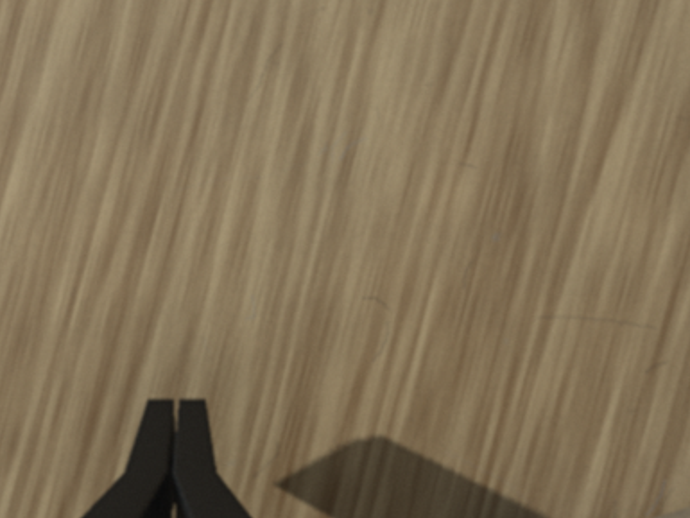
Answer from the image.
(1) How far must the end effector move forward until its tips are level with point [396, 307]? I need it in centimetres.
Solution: Roughly 1.1 cm
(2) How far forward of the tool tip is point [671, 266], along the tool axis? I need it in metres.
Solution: Roughly 0.007 m
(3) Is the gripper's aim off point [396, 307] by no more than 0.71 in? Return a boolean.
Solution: False
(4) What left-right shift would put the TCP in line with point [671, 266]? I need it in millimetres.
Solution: 76 mm to the right
